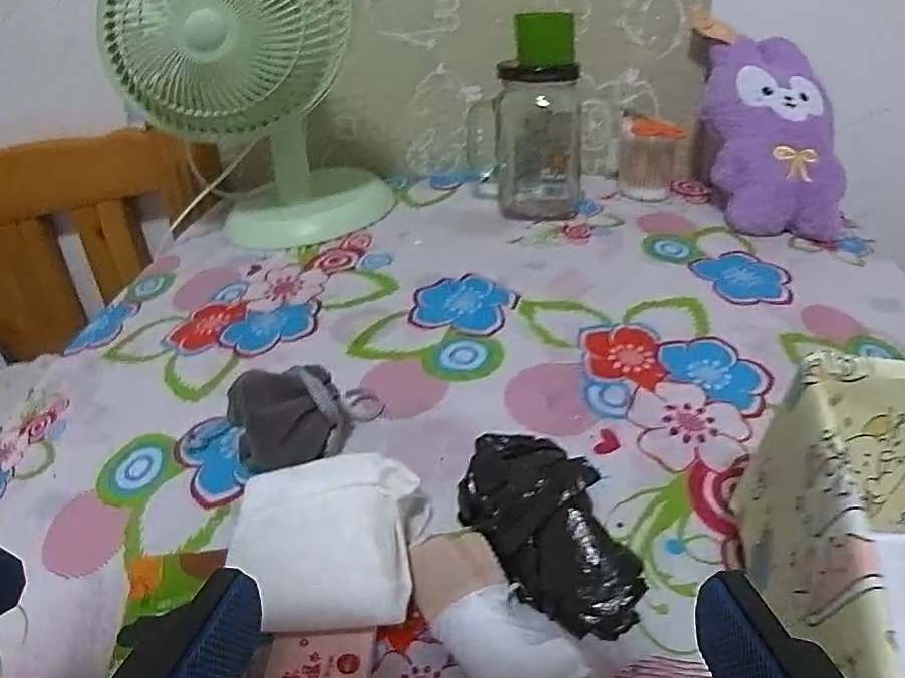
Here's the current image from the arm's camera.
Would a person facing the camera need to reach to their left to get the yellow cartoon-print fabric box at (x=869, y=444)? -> yes
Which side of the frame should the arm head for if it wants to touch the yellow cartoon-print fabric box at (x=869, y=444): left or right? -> right
